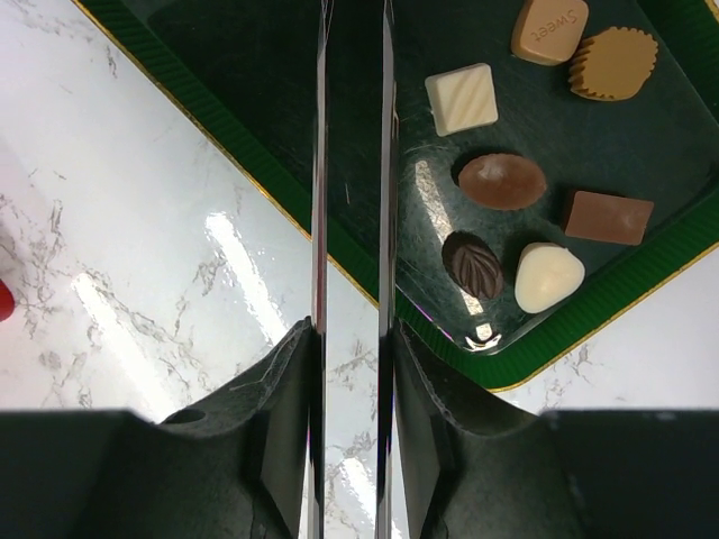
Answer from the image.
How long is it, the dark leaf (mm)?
Around 38 millimetres

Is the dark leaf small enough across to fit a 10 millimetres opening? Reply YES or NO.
NO

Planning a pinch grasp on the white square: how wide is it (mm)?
Around 26 millimetres

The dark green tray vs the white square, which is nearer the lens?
The white square

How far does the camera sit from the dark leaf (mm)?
Around 209 millimetres

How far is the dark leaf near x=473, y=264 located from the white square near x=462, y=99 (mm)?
Around 74 millimetres

